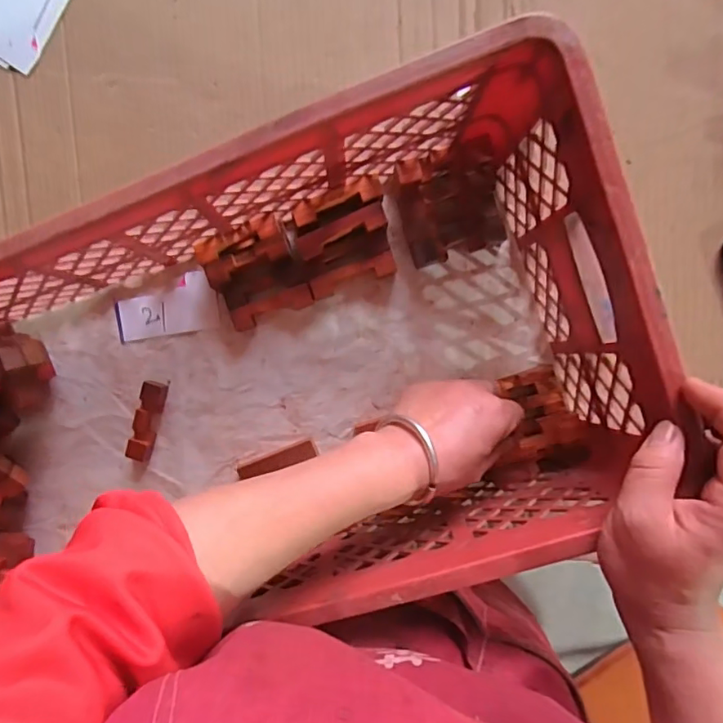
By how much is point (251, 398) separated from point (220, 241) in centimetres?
15.3

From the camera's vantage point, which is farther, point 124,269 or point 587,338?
point 124,269

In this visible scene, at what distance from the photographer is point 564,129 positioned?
1.218ft

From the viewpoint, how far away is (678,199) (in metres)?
0.528

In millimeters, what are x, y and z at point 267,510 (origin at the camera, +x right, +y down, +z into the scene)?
(-60, 93, 315)

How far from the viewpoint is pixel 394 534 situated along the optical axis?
44.3 cm

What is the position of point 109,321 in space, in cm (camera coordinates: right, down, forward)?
(-26.2, -4.0, 50.8)

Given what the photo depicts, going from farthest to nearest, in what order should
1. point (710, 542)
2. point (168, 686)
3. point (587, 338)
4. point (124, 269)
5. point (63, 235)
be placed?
point (124, 269)
point (587, 338)
point (63, 235)
point (710, 542)
point (168, 686)

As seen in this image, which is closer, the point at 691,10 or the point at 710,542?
the point at 710,542

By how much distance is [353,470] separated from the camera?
356 millimetres

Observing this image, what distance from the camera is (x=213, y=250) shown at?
0.474m

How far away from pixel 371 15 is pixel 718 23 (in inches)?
11.49

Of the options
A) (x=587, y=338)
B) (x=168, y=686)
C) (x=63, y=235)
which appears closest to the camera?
(x=168, y=686)

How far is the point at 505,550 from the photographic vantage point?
36.4cm

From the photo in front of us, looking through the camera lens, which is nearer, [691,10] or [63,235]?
[63,235]

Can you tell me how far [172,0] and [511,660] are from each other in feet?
2.092

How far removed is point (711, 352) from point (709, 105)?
212 millimetres

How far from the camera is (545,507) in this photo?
412 millimetres

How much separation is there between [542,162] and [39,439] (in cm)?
52.5

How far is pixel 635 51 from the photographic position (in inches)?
20.79

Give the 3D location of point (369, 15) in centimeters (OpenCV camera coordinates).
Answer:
(0.0, -31.9, 52.2)

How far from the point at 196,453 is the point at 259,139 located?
312 millimetres

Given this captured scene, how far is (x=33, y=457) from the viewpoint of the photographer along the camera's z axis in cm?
50.4
